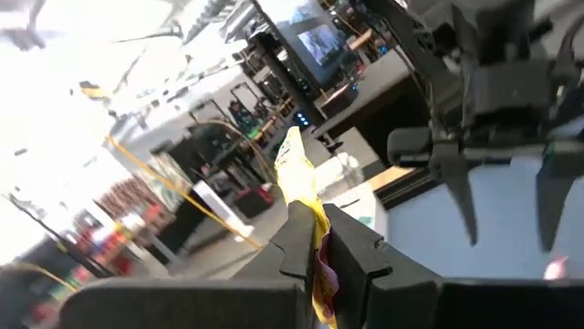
Input: Find the real distance, not the image one, between the surface at (484,91) and the surface at (212,248).
Output: 4.76 m
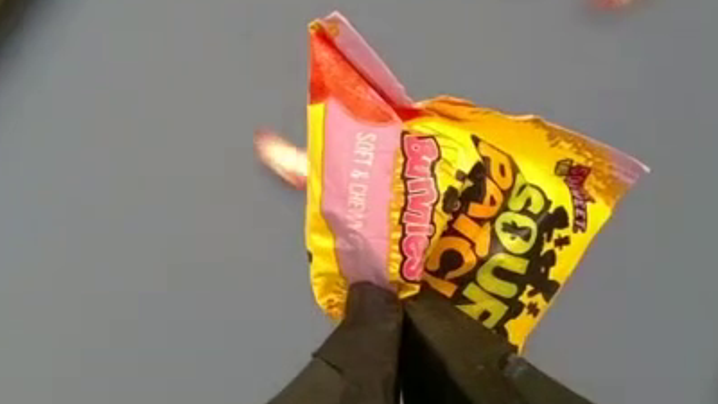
Input: Find the real distance, not the image one, between the surface at (589,79) and the surface at (629,284).
Output: 0.10 m
